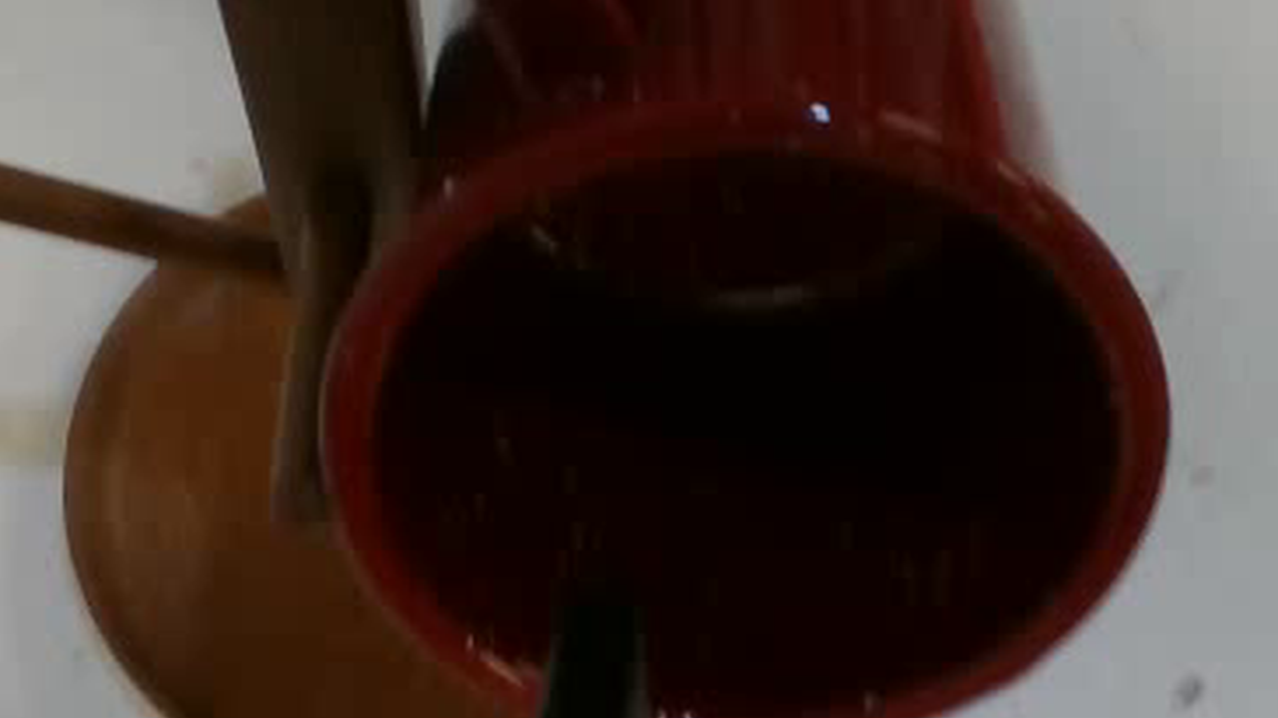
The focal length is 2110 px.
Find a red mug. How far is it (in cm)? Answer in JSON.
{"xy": [737, 337], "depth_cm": 32.8}
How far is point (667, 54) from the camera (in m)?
0.233
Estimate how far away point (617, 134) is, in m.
0.226
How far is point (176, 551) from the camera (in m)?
0.467
